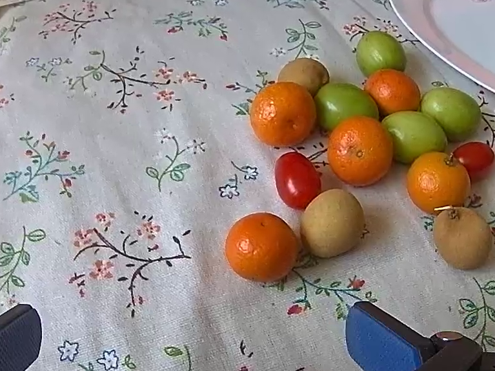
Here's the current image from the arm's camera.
Question: If a cloth is pulled across the picture starting from the right edge, which gets covered first: the green fruit @ (414, 132) or the small orange fruit @ (260, 248)?
Answer: the green fruit

Question: If only the right half of the picture were blacked out, would the green fruit @ (414, 132) be mostly blacked out too?
Answer: yes

Question: Tearing strips off a print of this image starting at its top, which of the small orange fruit @ (260, 248) or the green fruit @ (414, 132) is torn away first?
Answer: the green fruit

